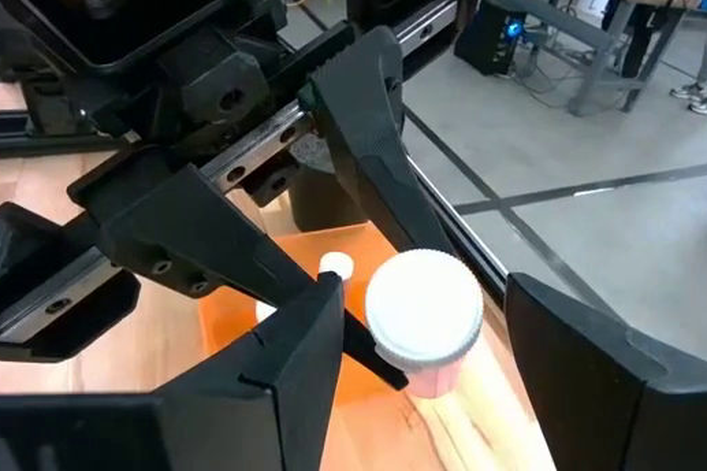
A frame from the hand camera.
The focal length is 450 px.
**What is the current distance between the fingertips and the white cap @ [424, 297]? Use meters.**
0.014 metres

